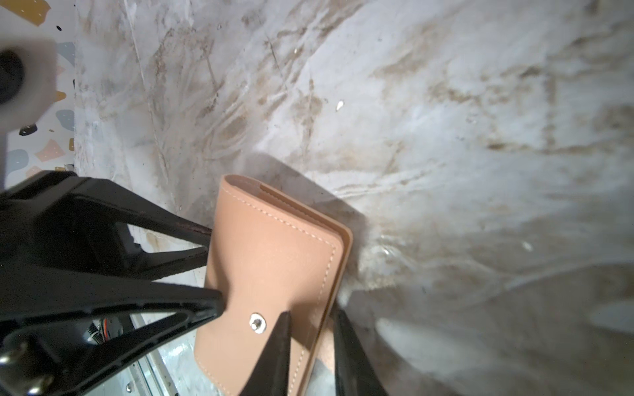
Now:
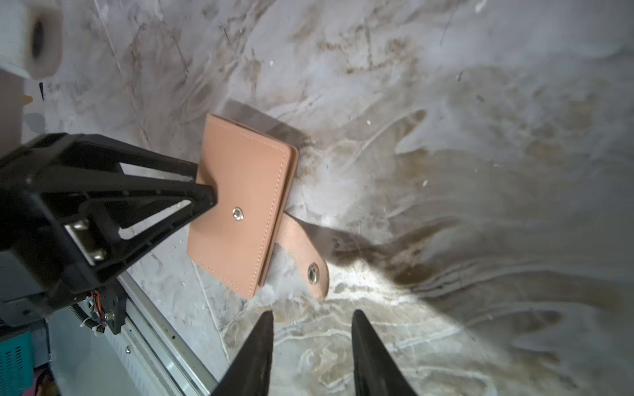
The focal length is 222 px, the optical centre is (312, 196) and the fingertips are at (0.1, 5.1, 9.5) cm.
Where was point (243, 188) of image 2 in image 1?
[268, 288]
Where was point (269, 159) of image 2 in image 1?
[310, 253]
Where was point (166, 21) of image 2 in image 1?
[197, 28]
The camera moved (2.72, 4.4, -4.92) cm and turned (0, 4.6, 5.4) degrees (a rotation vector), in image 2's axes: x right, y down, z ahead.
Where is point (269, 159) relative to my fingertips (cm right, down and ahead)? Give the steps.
Match in image 1: (310, 253)
Lens distortion: small
With the camera's turn undone = (310, 253) rotated by (0, -4.6, -5.4) degrees = (298, 254)
Disparity in y = 254 - 159 = 95 px
Pixels from centre = 254 - 196 = 58 px
Depth = (focal length * move down - pixels from centre * move ahead) / disparity = (222 * 4.4 - 58 * (-4.92)) / 95 = (976.8 - (-285.36)) / 95 = 1262.16 / 95 = 13.3 cm
Right of the camera = (x - centre x) * depth / focal length = (269 - 312) * 13.3 / 222 = -2.6 cm
Down from the camera = (y - centre y) * depth / focal length = (159 - 196) * 13.3 / 222 = -2.2 cm
From the fingertips = (right, down, depth) - fingertips = (-2.6, -2.2, 13.3) - (0.1, 5.1, 9.5) = (-2.7, -7.3, 3.8) cm
Would the fingertips close on that exact spot? no
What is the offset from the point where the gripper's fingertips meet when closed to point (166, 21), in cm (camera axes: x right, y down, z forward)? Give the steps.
Match in image 1: (197, 28)
Lens distortion: small, but non-square pixels can throw off triangulation
Estimated depth ≈ 19.5 cm
Right of the camera ≈ -12.9 cm
Down from the camera ≈ -14.4 cm
From the fingertips = (right, down, depth) - fingertips = (-12.9, -14.4, 19.5) - (0.1, 5.1, 9.5) = (-13.0, -19.5, 10.0) cm
Would the fingertips close on that exact spot? no
